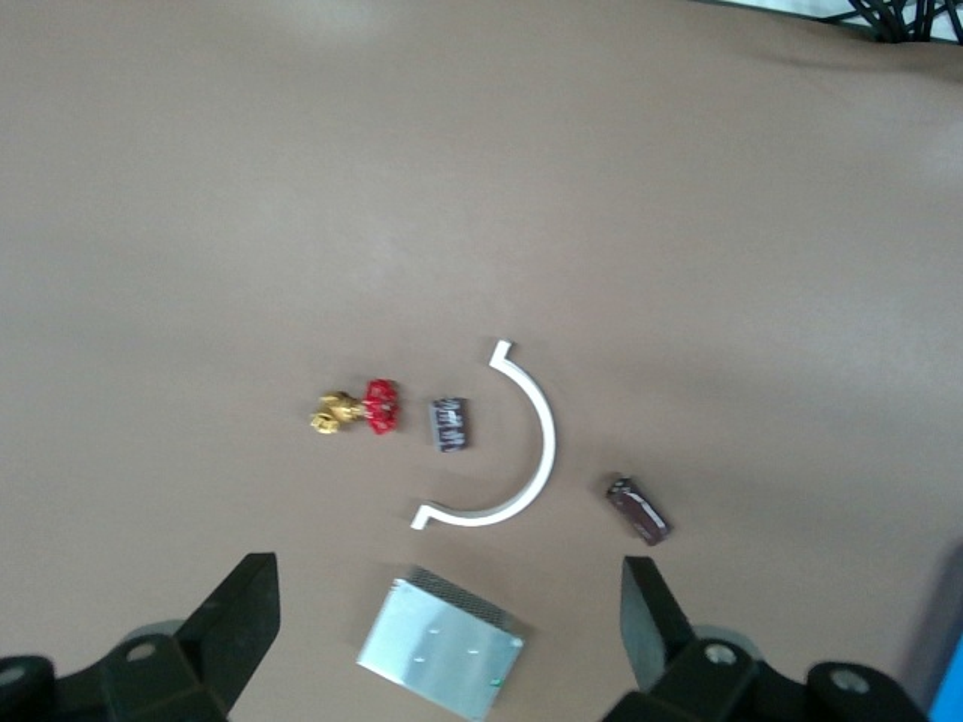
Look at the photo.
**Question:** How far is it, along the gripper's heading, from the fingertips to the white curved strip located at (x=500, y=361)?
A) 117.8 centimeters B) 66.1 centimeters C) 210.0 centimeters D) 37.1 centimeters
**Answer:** D

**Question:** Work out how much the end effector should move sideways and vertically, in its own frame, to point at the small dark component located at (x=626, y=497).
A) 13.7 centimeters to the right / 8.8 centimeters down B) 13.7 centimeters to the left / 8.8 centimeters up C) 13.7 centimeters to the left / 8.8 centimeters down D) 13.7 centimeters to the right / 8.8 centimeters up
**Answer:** A

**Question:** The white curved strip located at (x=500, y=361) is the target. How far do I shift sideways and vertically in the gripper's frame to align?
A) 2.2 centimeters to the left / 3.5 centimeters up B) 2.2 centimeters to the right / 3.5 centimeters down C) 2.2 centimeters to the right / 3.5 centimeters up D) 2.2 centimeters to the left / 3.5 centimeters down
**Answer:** C

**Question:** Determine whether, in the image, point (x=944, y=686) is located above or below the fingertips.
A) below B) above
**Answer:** A

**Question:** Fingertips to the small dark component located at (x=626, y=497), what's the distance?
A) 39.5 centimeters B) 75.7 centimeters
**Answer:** A

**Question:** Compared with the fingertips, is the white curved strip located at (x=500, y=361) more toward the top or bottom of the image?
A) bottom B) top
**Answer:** B

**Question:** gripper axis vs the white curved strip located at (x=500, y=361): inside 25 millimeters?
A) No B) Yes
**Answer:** A

